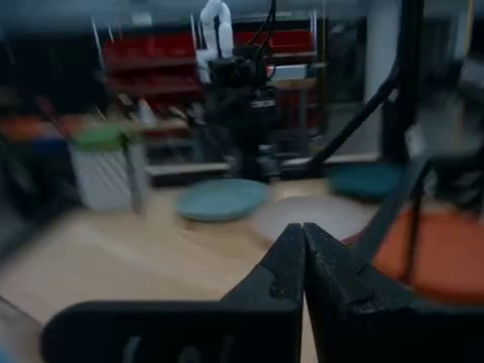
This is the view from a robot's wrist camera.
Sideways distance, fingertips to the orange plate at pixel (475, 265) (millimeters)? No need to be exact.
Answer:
right: 239
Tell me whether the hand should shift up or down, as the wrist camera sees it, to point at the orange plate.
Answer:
down
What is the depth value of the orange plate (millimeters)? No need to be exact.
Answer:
410
